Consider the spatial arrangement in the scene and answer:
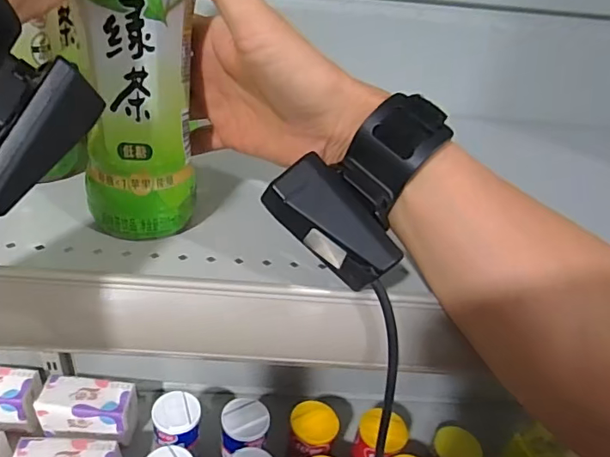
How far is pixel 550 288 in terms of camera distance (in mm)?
215

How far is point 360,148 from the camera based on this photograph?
0.249 m

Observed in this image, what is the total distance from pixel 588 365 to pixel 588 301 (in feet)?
0.085

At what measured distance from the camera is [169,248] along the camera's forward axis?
29.2cm

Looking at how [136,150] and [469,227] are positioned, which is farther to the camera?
[136,150]

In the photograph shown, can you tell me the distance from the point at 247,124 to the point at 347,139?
69 mm

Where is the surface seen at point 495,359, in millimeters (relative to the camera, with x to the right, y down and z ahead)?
(90, 63, 238)

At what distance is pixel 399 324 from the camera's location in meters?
0.263

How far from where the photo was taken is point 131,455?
715mm

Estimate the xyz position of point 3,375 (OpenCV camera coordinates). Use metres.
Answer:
(-0.457, 0.223, 0.681)

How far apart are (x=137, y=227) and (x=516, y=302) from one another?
204 millimetres

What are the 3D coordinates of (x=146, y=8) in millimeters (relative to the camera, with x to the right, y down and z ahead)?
(-74, -102, 227)

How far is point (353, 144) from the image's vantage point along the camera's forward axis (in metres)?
0.252

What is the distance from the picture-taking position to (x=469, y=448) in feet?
2.314

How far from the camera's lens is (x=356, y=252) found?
235mm

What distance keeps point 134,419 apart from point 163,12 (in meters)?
0.674

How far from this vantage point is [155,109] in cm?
25.7

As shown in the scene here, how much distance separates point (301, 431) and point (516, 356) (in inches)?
19.30

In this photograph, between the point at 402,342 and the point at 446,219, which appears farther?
the point at 402,342

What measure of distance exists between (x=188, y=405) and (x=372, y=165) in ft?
1.746

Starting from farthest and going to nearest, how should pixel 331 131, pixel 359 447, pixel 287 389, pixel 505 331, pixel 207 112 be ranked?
pixel 287 389, pixel 359 447, pixel 207 112, pixel 331 131, pixel 505 331

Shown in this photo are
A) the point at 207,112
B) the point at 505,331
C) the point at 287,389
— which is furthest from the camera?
the point at 287,389
